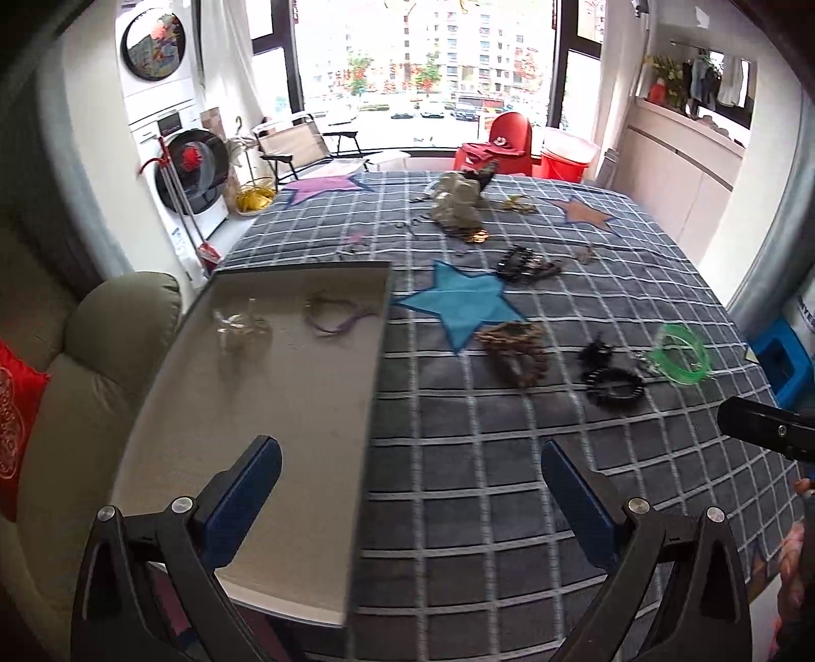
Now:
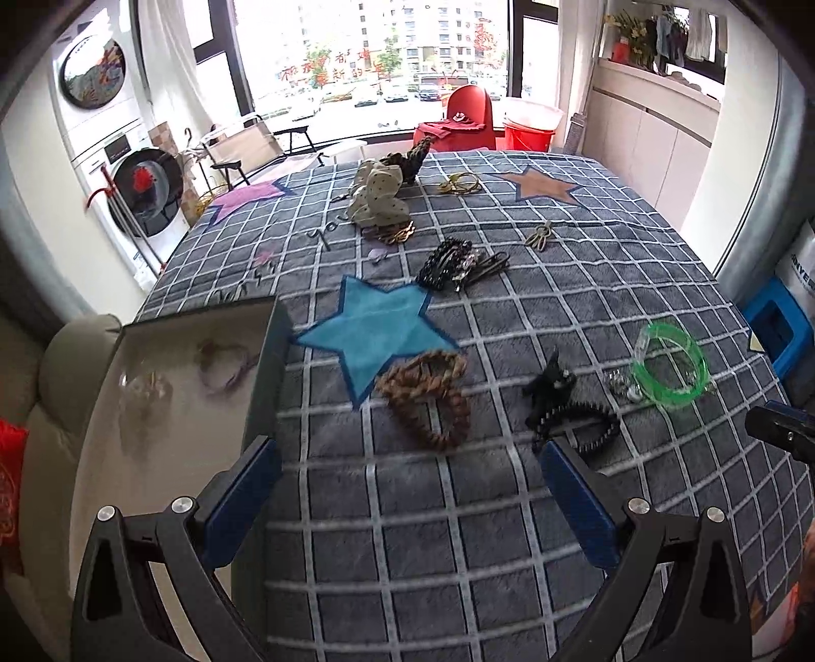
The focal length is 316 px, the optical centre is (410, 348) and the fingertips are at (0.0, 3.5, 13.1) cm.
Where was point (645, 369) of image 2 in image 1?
[662, 354]
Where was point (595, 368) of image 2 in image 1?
[625, 349]
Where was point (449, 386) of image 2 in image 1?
[532, 343]
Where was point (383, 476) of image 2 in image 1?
[480, 405]
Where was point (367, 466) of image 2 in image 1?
[467, 397]
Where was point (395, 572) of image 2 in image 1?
[491, 480]
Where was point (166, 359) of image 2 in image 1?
[264, 306]
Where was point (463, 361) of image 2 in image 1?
[538, 328]
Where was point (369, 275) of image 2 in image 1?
[456, 263]
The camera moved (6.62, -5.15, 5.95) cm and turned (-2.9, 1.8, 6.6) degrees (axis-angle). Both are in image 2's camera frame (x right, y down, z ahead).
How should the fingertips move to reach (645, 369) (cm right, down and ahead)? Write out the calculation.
Same point in image 1: (662, 354)
Lens distortion: too large to triangulate
Depth by eye ~ 18.6 cm
Right of the camera ~ 17.4 cm
Down from the camera ~ 1.5 cm
Offset = (right, down, depth) - fingertips = (17.4, 1.5, 18.6) - (0.0, 3.5, 13.1) = (17.4, -2.0, 5.5) cm
Between the fingers? no
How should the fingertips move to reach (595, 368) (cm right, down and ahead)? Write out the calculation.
Same point in image 1: (625, 349)
Lens distortion: too large to triangulate
Depth by eye ~ 20.7 cm
Right of the camera ~ 13.8 cm
Down from the camera ~ 1.5 cm
Offset = (right, down, depth) - fingertips = (13.8, 1.5, 20.7) - (0.0, 3.5, 13.1) = (13.8, -2.0, 7.6) cm
Between the fingers? no
